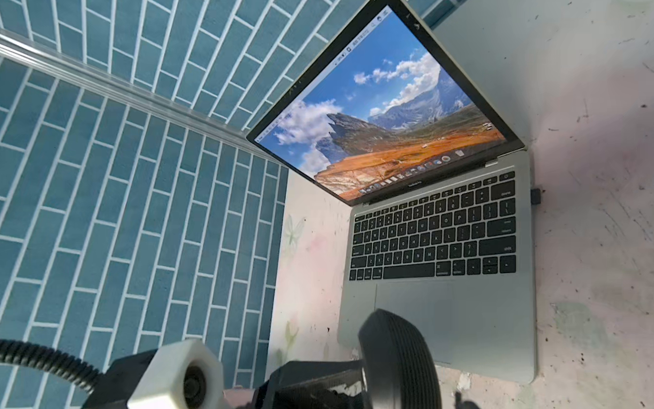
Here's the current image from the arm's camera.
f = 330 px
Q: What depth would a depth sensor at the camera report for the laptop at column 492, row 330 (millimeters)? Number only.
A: 313
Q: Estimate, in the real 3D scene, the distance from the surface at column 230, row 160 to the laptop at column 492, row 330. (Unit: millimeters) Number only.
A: 709
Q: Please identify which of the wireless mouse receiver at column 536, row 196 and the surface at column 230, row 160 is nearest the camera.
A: wireless mouse receiver at column 536, row 196
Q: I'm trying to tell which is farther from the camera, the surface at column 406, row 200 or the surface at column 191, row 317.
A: surface at column 191, row 317
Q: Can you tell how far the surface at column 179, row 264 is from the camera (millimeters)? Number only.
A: 725
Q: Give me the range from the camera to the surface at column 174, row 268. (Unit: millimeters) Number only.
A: 718
